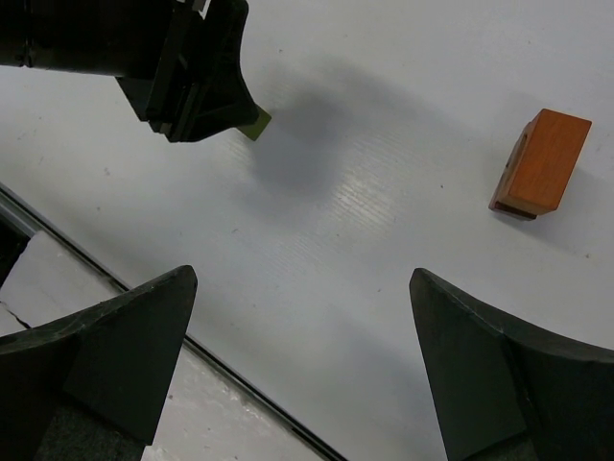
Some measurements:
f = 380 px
Distance, the surface at (162, 145) to the surface at (321, 369), in cm?
27.0
Compare the depth of the surface at (321, 369) and the surface at (94, 357). Which is farther?
surface at (321, 369)
Could you tell me how far apart the surface at (22, 379) and the surface at (542, 35) really are, in cm?
38.8
camera to the surface at (162, 145) longer than camera to the surface at (464, 217)? Return a boolean.
True
Estimate how far from the lens the surface at (22, 379) is. Measure in cm.
6.4
how far away is the surface at (460, 374) from the camera in this shot
Measure in cm.
9.8
I'd like to know the distance between the surface at (460, 374) and the surface at (464, 217). Measure in cm.
23.5
